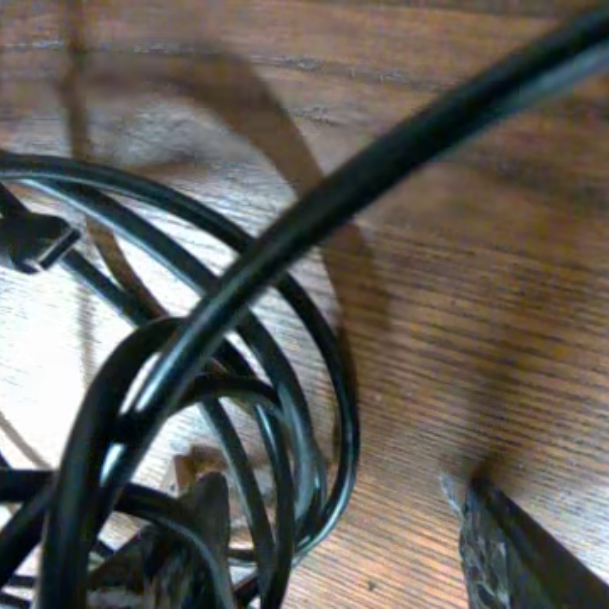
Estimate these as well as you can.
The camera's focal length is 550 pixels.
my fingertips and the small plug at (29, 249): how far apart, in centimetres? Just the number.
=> 7.3
